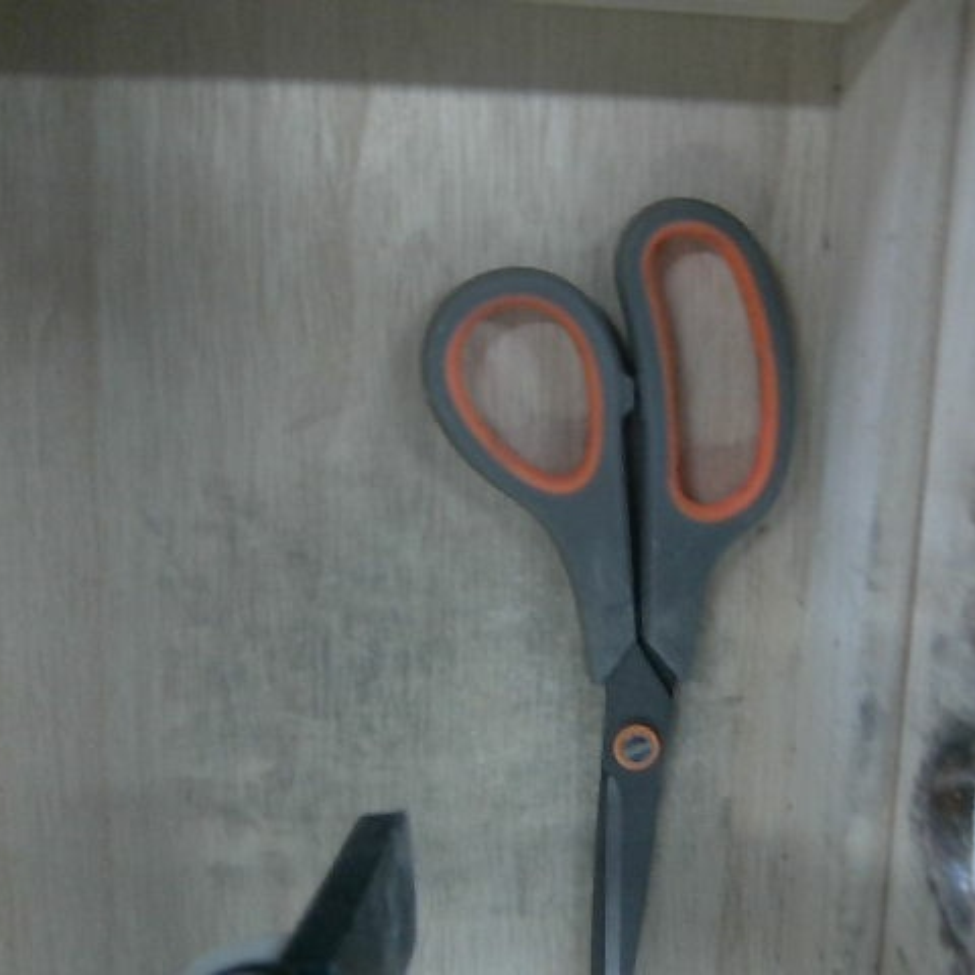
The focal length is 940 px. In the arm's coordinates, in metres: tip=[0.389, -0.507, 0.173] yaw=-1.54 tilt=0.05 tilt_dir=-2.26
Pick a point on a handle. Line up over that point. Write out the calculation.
Handle: at (687, 529)
Going straight down, the gripper lands at: (666, 711)
Offset right in the image ≈ 0.004 m
Offset up in the image ≈ 0.043 m
Image right, in the arm's axes = (cos(yaw), sin(yaw)) = (cos(-1.54), sin(-1.54)) = (0.031, -1.000)
Image up, in the arm's axes = (-sin(yaw), cos(yaw)) = (1.000, 0.031)
Move = offset right × image right + offset up × image up = 0.004 × (0.031, -1.000) + 0.043 × (1.000, 0.031) = (0.043, -0.003) m
New position = tip + move = (0.389, -0.507) + (0.043, -0.003) = (0.432, -0.510) m
Distance to move = √(0.043² + (-0.003)²) = 0.043 m
Lined up to begin with (within 0.02 m)? 0.043 ≥ 0.02, so no
